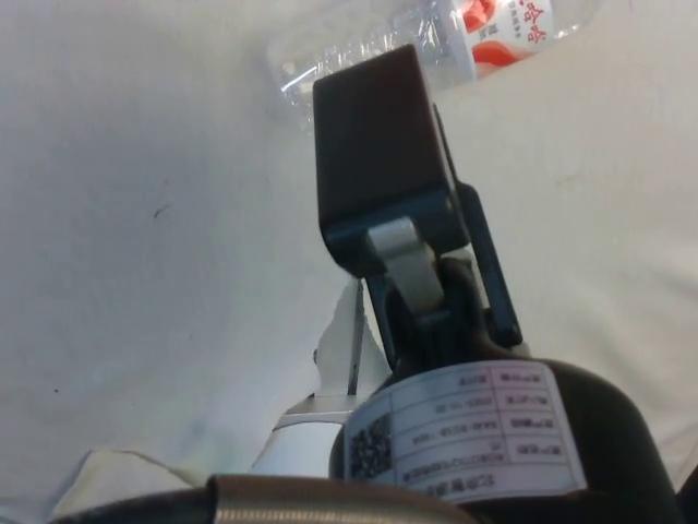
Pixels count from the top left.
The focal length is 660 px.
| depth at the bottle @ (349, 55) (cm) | 42.0 |
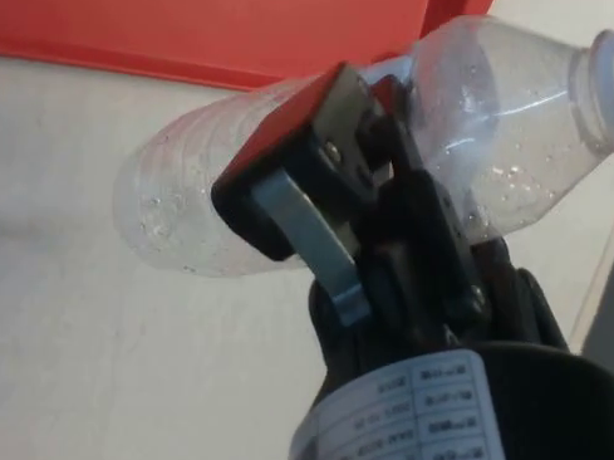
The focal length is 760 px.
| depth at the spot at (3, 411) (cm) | 50.3 |
